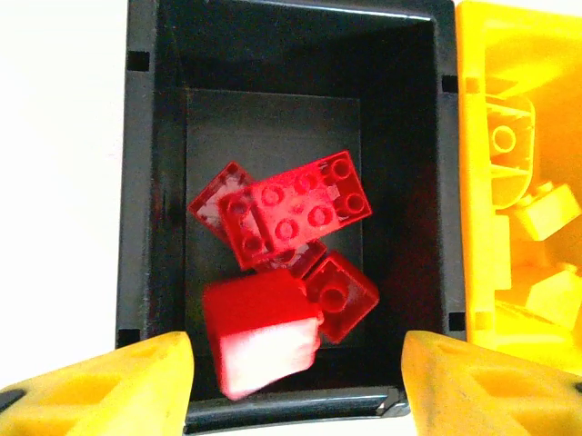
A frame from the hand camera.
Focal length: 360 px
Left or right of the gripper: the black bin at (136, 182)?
Should be left.
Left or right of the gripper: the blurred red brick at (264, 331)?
Should be left.
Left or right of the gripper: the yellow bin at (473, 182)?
Should be right.
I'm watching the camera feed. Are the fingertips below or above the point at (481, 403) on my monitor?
The fingertips appear above the point at (481, 403) in the photo.
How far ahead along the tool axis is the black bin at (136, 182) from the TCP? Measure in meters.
About 0.038m.
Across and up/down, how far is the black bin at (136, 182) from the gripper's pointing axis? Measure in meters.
You'd move 0.051m left and 0.033m up.
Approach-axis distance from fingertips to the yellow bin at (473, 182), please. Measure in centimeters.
About 5.7cm along the axis.
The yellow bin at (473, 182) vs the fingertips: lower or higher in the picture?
In the picture, the yellow bin at (473, 182) appears higher than the fingertips.
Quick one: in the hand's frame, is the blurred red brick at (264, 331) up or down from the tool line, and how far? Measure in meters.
Go 0.023m down.
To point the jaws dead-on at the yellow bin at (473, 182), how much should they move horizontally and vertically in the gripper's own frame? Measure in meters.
You'd move 0.066m right and 0.026m up.
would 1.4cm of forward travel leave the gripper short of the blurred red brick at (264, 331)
yes
